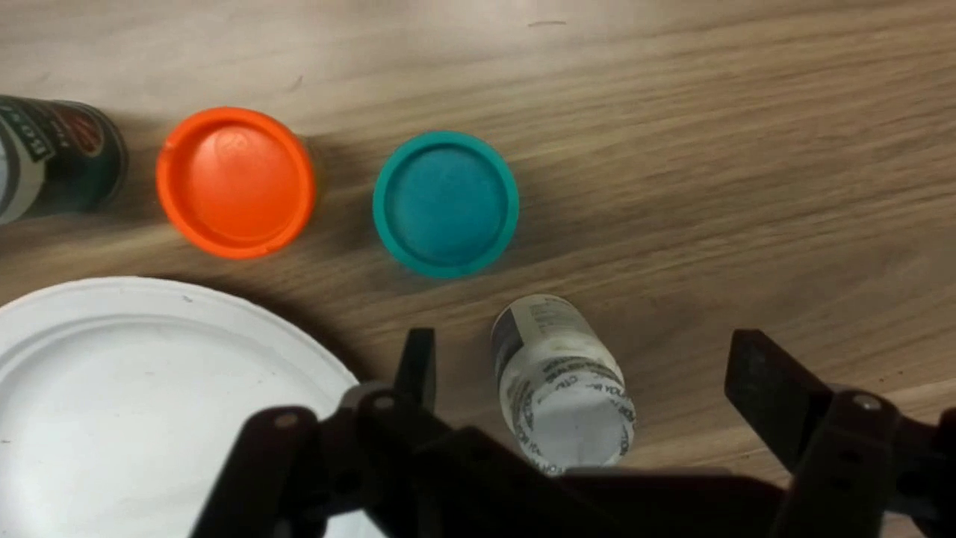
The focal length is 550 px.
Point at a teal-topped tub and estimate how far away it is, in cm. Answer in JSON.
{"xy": [446, 205], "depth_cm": 19.5}
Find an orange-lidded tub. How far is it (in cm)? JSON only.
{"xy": [237, 183], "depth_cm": 18.7}
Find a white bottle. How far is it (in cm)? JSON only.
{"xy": [565, 380], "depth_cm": 17.6}
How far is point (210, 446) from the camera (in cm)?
26.4
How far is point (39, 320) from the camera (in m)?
0.226
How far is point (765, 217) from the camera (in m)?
0.251
